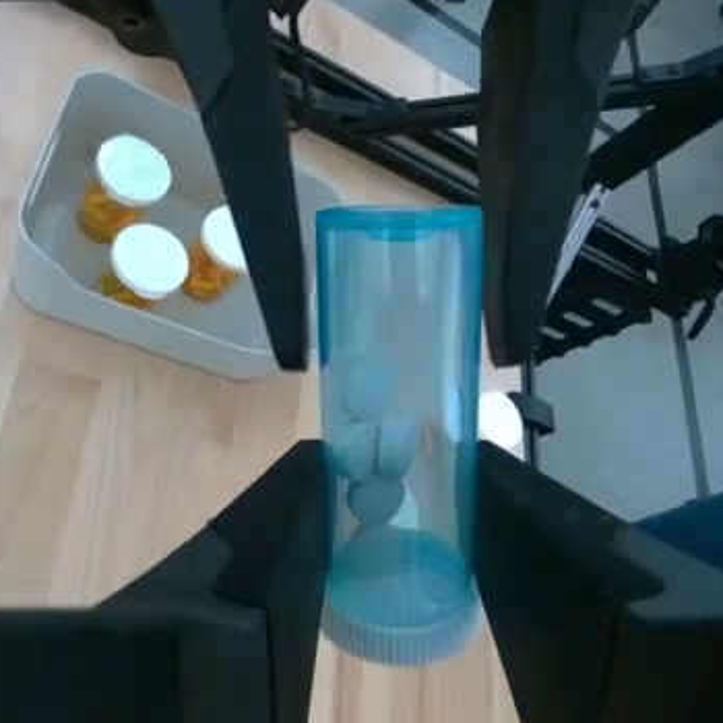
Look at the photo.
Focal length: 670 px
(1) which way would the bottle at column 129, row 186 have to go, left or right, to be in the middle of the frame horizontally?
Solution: right
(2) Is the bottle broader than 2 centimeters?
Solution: yes
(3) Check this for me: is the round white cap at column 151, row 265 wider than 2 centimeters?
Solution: yes
